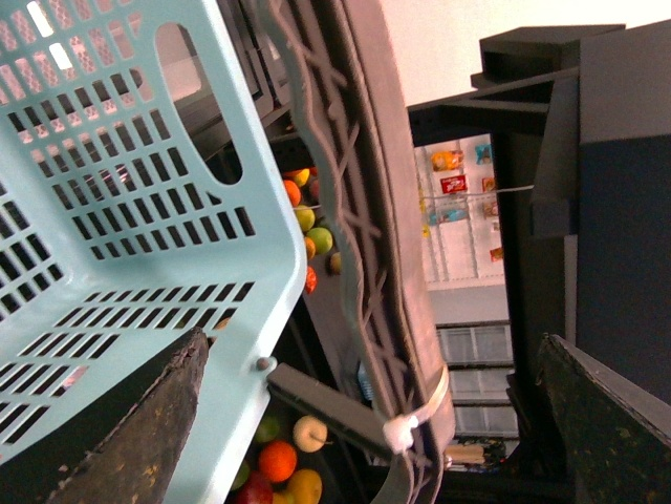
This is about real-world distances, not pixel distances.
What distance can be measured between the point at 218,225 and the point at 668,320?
33.8 centimetres

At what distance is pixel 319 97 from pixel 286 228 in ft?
0.73

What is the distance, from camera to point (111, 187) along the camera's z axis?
0.33 metres

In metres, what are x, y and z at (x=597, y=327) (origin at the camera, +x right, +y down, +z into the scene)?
(0.204, 0.055, 0.323)

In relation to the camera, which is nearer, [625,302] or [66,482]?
[66,482]

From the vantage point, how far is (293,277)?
28.7cm

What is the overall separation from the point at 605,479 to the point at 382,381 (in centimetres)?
4.9

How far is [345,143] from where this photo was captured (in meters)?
0.08

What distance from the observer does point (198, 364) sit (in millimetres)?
97

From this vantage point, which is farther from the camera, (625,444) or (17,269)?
(17,269)

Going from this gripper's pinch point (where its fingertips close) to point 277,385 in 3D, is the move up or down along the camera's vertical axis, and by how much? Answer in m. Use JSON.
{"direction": "down", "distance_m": 0.042}

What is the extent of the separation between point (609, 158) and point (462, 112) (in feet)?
1.29

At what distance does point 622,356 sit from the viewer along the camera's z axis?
32.9cm

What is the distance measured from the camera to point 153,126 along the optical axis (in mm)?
293

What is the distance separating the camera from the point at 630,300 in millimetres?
304

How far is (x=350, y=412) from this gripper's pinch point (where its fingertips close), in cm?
8.5

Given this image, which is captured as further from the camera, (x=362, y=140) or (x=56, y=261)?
(x=56, y=261)

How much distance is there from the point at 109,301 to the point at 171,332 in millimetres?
89

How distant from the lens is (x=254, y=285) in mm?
290

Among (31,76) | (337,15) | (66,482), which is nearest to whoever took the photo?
(66,482)

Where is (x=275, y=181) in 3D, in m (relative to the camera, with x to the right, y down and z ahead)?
(-0.042, -0.053, 0.293)

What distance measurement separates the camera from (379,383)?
0.10m

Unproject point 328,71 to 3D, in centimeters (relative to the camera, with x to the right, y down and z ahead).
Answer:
(-0.1, -3.6, 8.0)

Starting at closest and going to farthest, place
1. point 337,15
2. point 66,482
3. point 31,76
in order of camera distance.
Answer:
point 66,482
point 337,15
point 31,76

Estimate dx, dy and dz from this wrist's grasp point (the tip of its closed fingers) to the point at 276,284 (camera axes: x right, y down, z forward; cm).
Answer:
(-4.9, -0.3, 18.3)

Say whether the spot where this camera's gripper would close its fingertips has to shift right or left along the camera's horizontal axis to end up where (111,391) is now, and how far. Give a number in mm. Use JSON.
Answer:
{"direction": "left", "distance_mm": 48}

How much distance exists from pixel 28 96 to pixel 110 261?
0.444ft
